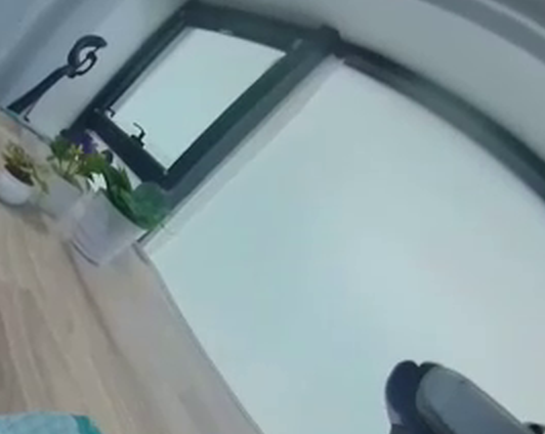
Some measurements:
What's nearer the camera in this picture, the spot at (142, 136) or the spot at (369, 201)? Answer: The spot at (369, 201)
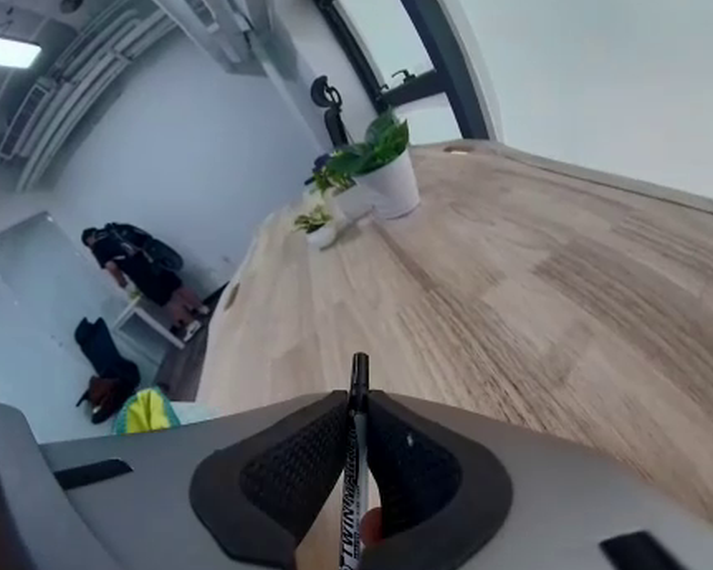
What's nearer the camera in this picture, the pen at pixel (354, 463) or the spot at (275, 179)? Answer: The pen at pixel (354, 463)
